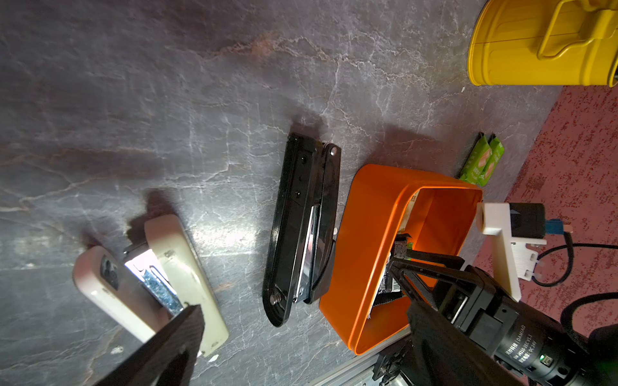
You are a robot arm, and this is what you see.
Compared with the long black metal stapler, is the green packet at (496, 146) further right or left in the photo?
right
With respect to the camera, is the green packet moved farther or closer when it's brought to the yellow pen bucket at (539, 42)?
closer
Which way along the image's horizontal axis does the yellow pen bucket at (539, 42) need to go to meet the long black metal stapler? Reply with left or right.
left
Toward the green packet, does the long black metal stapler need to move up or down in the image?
up
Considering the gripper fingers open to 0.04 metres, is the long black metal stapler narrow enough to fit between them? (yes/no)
no
